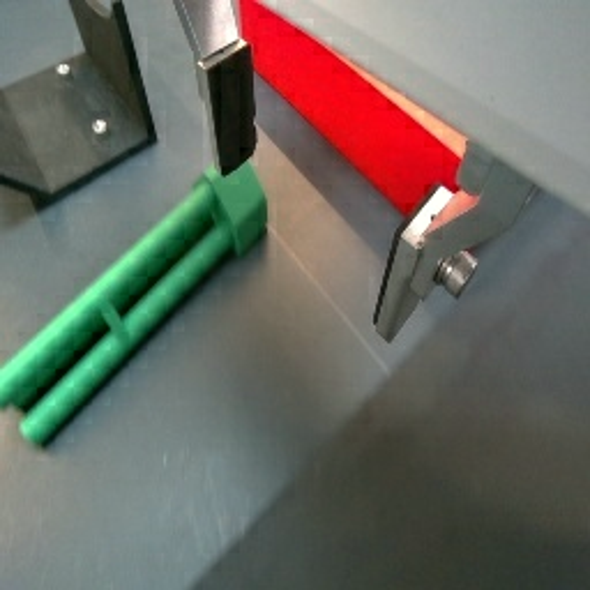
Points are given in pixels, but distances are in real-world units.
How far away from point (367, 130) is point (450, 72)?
17.4cm

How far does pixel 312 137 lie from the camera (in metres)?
0.271

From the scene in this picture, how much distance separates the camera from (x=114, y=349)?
178 mm

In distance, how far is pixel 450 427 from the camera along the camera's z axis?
0.415ft

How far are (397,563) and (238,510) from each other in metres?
0.079

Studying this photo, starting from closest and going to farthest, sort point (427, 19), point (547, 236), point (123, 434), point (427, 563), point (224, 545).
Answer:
1. point (427, 19)
2. point (427, 563)
3. point (224, 545)
4. point (123, 434)
5. point (547, 236)

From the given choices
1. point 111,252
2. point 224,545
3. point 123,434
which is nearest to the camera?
point 224,545

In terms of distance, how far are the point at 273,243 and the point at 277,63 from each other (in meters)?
0.125

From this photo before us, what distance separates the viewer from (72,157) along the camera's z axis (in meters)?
0.250

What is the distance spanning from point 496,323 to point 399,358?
0.159 feet

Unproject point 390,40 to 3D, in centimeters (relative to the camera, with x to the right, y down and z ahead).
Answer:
(2.0, -3.8, 7.1)

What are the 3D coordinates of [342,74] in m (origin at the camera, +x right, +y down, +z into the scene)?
(0.035, -0.106, 0.230)

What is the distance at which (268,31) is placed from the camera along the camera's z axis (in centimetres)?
27.4

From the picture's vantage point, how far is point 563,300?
146 mm

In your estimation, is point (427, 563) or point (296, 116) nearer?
point (427, 563)

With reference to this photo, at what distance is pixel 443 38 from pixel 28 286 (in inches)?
9.19

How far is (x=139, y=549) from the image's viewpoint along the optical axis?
0.149 meters

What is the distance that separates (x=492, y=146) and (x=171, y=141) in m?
0.246

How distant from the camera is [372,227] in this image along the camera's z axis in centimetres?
23.1

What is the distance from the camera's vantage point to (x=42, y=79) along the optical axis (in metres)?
0.292

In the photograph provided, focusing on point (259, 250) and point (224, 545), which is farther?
point (259, 250)

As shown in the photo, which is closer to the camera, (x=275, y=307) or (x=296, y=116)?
(x=275, y=307)

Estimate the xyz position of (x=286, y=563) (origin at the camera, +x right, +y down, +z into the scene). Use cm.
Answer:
(0.0, 6.8, 12.0)
